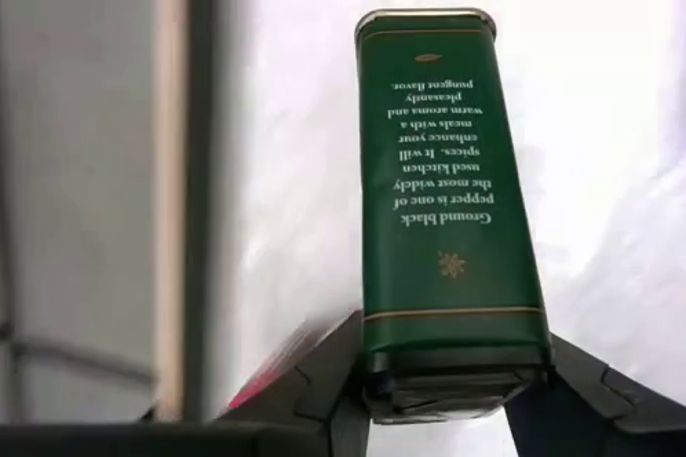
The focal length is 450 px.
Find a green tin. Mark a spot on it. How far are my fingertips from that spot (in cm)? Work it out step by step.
Where the fingertips would meet: pixel (437, 330), depth: about 11.0 cm
Green tin: pixel (455, 344), depth: about 6.9 cm
Forward = object depth - fingertip depth = 6.9 - 11.0 = -4.1 cm
Right of the fingertips: about -0.1 cm
Down from the fingertips: about -0.5 cm
Distance = sqrt(forward^2 + right^2 + down^2) = sqrt((-4.1)^2 + (-0.1)^2 + (-0.5)^2) = 4.1 cm
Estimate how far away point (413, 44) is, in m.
0.093
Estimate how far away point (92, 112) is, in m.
0.341
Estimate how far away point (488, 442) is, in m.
0.341
